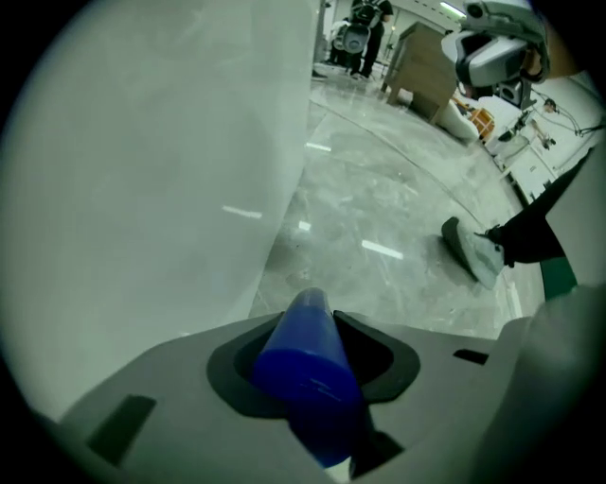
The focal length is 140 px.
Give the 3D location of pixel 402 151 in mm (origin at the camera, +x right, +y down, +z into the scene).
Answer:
(410, -392, 490)

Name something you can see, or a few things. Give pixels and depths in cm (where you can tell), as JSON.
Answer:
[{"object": "grey marble floor", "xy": [379, 218], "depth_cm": 33.2}, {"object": "blue bottle", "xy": [308, 373]}]

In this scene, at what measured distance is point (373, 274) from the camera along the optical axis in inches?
10.90

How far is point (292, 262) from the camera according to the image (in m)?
0.27

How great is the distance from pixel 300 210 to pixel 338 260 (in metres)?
0.14

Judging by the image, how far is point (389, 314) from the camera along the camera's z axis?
0.25 meters

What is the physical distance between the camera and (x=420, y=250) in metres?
0.31

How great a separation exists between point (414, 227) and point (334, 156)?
31.8 cm

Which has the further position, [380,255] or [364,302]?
[380,255]

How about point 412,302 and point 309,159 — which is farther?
point 309,159

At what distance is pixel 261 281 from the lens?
9.86 inches

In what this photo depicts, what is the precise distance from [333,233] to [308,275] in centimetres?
10.5

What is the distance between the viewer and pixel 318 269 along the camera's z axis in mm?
270

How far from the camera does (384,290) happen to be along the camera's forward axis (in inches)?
10.48

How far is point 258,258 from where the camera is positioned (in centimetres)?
22.9

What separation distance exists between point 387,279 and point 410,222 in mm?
185

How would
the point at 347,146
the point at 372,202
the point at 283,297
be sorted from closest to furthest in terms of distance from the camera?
the point at 283,297 < the point at 372,202 < the point at 347,146

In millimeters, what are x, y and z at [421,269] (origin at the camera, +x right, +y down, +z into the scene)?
(277, 68, 292)
